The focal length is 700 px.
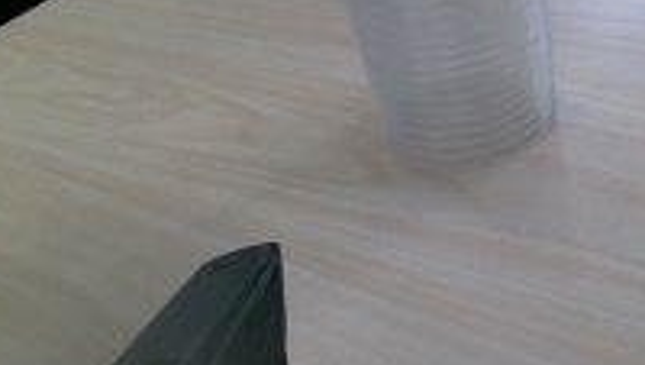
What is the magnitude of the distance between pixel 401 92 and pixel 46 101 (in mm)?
235

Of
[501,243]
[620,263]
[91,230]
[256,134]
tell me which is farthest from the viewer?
[256,134]

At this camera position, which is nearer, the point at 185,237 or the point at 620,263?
the point at 620,263

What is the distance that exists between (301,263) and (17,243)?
0.130 meters

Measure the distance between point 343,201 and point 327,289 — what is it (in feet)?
0.142

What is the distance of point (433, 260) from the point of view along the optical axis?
0.224 metres

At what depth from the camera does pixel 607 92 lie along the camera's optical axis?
0.267 metres

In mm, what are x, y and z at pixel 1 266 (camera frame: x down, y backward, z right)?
(34, -294, -123)

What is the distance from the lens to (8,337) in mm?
258

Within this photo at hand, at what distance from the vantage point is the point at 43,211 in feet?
1.040

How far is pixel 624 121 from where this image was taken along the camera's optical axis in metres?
0.250

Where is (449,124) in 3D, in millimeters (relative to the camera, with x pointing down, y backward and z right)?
(-20, -245, 45)

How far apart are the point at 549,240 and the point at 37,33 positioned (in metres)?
0.394

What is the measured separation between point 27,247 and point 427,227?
165 millimetres

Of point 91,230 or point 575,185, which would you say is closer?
point 575,185

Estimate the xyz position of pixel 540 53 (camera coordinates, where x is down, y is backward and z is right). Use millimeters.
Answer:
(-46, -244, 77)

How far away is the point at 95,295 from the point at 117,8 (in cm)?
28.4

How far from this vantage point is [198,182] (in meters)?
0.300

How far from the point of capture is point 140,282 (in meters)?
0.259

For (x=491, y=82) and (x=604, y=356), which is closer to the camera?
(x=604, y=356)

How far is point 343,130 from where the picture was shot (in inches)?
11.79

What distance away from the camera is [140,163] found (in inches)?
12.84

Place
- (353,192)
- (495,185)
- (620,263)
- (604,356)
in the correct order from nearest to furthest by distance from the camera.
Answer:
(604,356) < (620,263) < (495,185) < (353,192)
